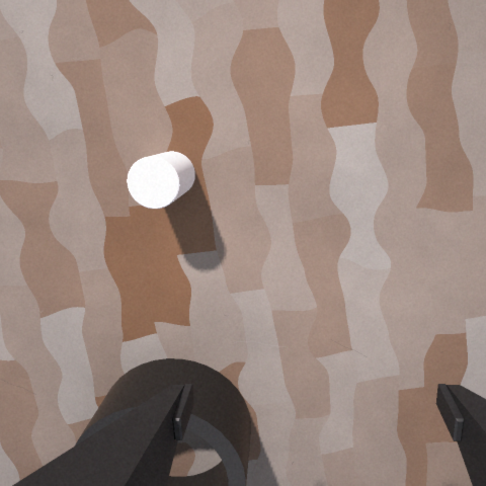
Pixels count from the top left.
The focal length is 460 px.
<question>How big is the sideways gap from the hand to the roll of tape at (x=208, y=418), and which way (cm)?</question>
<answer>Roughly 5cm left.</answer>
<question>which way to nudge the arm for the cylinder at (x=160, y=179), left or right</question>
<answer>I'd say left.</answer>
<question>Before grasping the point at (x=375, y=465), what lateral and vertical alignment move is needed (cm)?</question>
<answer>That's 5cm right and 15cm down.</answer>
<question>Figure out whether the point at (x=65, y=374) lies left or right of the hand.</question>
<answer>Left!</answer>
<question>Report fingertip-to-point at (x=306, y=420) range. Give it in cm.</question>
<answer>roughly 17cm</answer>
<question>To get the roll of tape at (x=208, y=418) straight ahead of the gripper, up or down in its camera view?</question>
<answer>Go down to aim at the roll of tape at (x=208, y=418).</answer>
